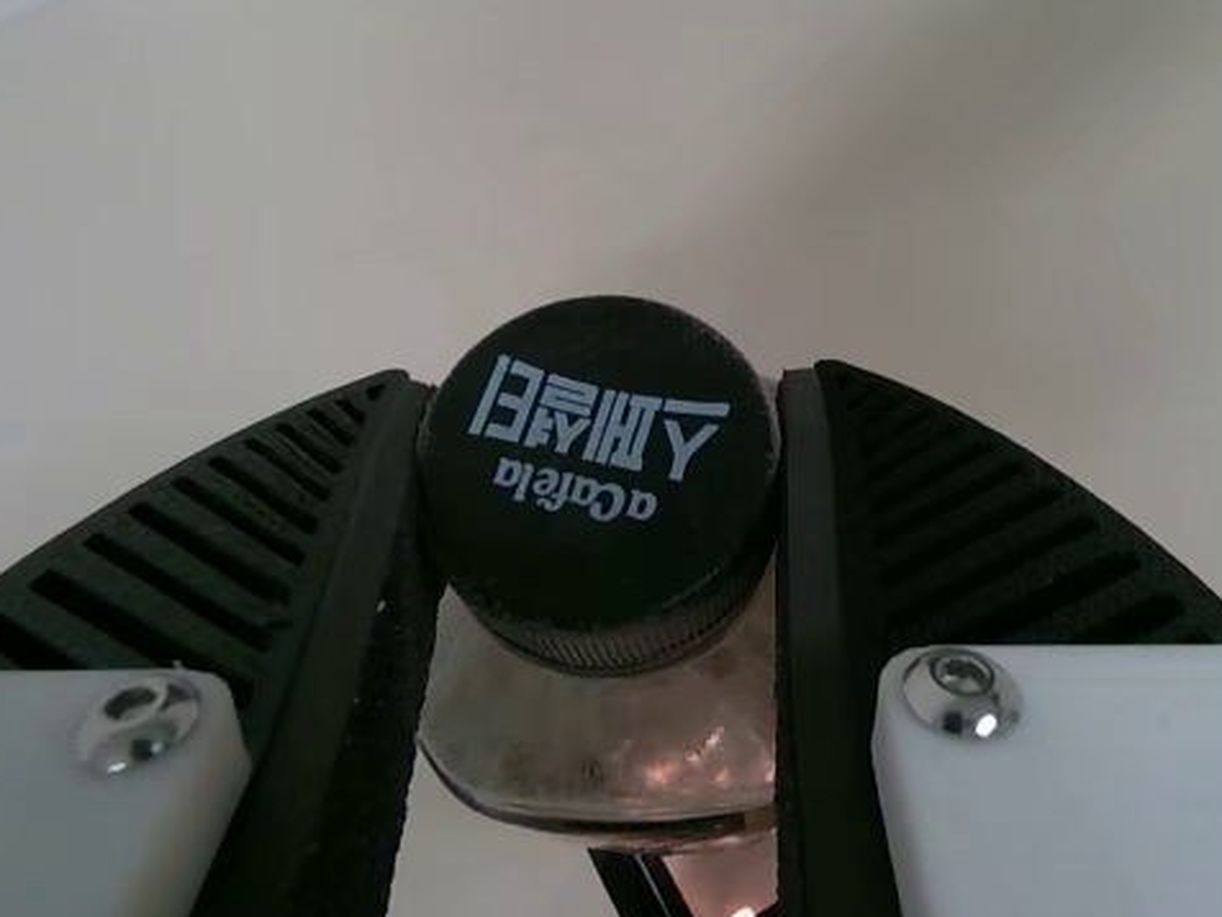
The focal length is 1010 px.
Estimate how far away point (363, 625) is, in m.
0.085
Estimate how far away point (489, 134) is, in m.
0.336
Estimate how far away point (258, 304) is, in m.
0.310
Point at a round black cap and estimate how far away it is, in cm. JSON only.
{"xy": [599, 443], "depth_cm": 11.1}
